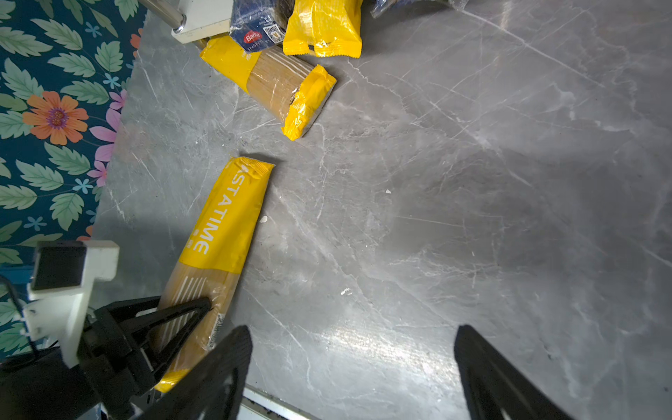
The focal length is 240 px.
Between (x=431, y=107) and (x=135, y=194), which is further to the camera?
(x=135, y=194)

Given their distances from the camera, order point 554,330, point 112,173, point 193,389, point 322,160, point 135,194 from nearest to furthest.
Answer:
point 193,389, point 554,330, point 322,160, point 135,194, point 112,173

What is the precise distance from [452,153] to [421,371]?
198 mm

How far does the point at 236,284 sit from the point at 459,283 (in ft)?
0.864

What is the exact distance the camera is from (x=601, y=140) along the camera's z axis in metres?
0.195

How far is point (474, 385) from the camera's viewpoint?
8.3 cm

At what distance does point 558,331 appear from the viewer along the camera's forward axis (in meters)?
0.185

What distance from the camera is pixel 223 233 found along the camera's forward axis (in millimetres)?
280

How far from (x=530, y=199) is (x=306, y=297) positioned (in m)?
0.246

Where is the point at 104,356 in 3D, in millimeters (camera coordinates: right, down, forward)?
(-205, 119, 195)

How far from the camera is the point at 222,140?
0.386m

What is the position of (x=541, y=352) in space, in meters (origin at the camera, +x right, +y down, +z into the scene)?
(0.151, 0.112, 0.187)

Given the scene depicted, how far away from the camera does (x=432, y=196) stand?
0.240 metres

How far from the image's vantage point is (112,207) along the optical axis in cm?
49.2

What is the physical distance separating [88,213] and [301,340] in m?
0.655

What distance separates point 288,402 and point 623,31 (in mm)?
467

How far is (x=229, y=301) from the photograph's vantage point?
0.294 metres

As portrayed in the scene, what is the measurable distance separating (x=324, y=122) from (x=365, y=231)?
0.147m

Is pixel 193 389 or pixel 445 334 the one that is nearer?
pixel 193 389

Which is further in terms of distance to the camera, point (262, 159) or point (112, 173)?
point (112, 173)

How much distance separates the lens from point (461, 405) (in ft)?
0.661

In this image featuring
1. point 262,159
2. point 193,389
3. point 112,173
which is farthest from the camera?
point 112,173

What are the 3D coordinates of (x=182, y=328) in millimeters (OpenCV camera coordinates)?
(-186, 130, 258)
